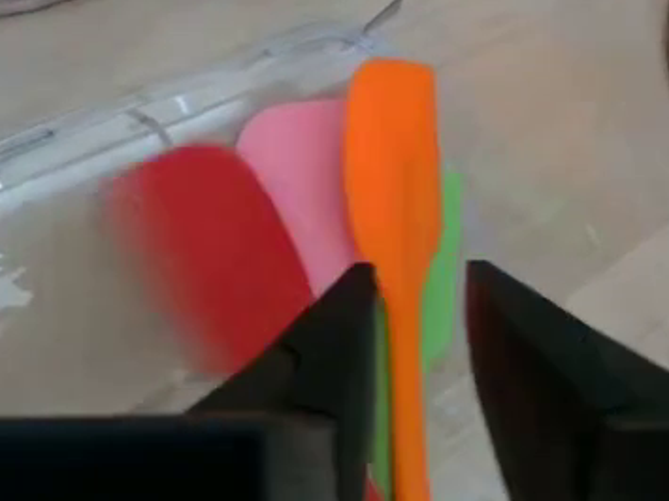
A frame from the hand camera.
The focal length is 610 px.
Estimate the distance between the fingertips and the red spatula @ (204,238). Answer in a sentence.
The fingertips are 7.5 centimeters from the red spatula @ (204,238).
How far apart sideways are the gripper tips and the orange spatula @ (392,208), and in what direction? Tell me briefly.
0.2 centimeters to the left, approximately.
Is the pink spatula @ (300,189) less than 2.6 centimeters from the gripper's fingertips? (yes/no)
no
